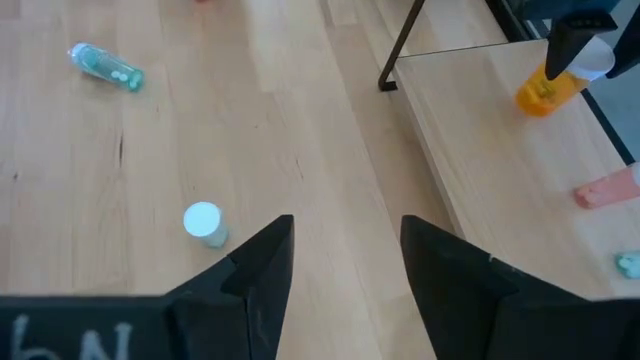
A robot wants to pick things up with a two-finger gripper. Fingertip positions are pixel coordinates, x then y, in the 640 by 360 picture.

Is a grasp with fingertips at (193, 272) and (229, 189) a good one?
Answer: Yes

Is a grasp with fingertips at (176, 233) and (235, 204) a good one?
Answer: Yes

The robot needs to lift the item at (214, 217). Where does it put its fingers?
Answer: [[187, 248], [234, 208]]

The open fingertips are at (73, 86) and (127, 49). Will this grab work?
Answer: Yes

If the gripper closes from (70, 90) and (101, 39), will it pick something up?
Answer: Yes

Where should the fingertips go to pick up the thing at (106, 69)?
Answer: [[92, 96], [124, 44]]

